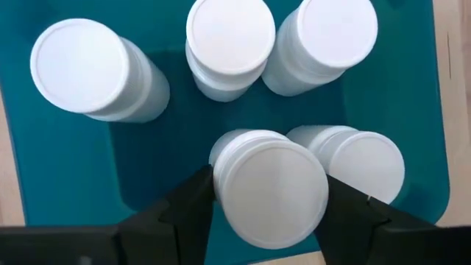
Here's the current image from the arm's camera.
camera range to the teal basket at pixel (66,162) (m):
0.116
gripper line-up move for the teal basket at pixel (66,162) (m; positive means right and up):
[-0.094, +0.003]
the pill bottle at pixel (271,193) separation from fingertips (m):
0.030
